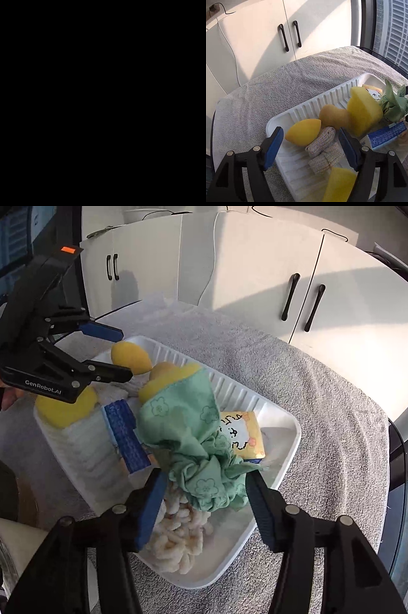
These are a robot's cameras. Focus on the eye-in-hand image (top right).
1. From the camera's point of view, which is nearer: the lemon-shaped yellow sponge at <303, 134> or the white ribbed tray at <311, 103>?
Looks like the lemon-shaped yellow sponge.
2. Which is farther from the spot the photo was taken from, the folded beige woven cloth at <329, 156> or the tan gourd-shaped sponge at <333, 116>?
The tan gourd-shaped sponge is the farther one.
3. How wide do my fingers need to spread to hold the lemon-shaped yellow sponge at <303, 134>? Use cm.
My estimate is 5.1 cm.
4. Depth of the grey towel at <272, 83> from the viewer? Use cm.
I'd estimate 28.1 cm.
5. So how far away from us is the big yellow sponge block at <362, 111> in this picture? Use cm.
13.0 cm or so.
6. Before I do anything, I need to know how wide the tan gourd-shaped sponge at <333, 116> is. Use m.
0.034 m or so.
